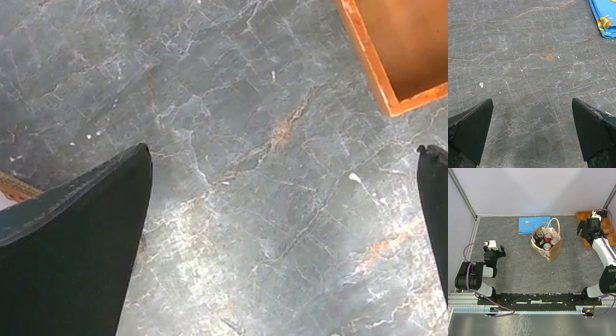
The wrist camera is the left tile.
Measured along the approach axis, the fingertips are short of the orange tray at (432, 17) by 151 mm.
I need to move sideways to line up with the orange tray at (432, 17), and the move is 95 mm to the right.
